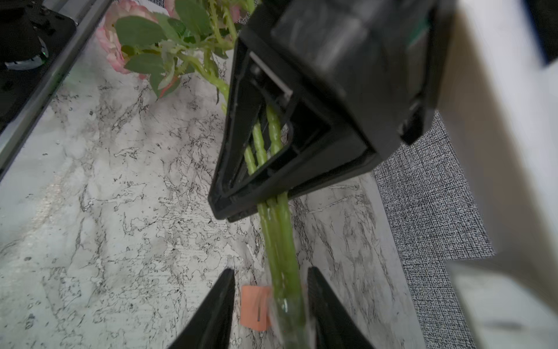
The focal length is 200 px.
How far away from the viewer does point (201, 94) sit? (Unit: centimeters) ~40.9cm
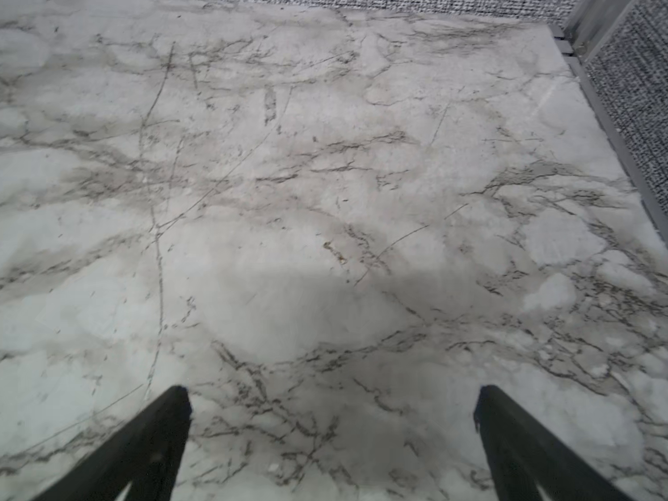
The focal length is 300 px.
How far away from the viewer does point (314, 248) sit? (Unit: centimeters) ~20.2cm
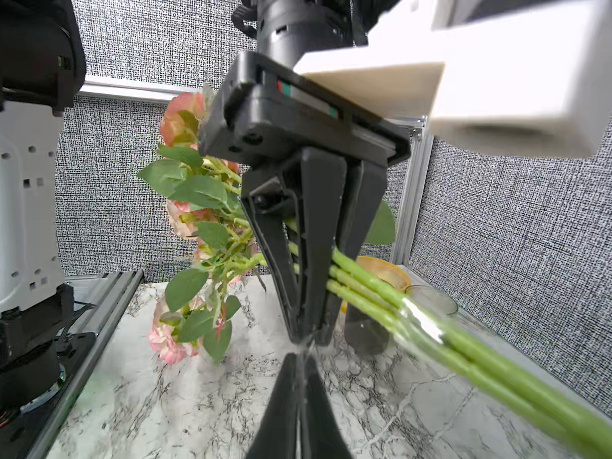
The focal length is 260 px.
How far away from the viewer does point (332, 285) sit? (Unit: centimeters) ~10.7cm
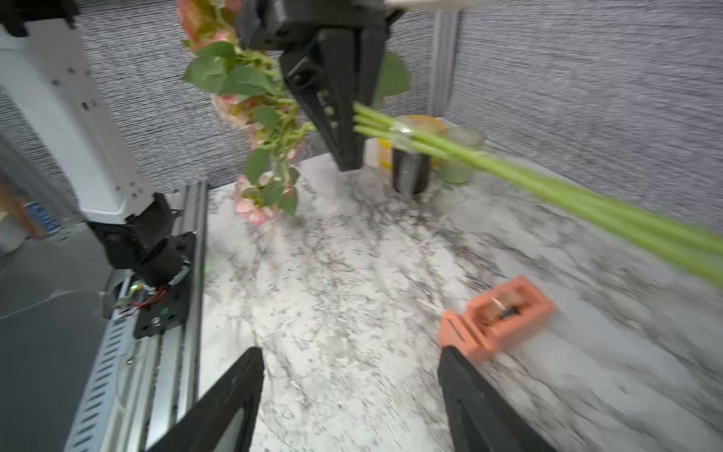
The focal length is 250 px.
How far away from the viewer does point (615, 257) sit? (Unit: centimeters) ~38.8cm
